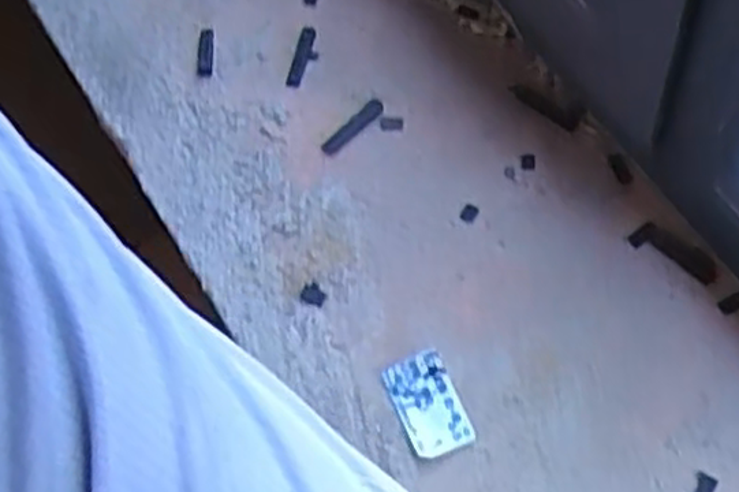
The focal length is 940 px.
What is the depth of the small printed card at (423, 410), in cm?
46.6
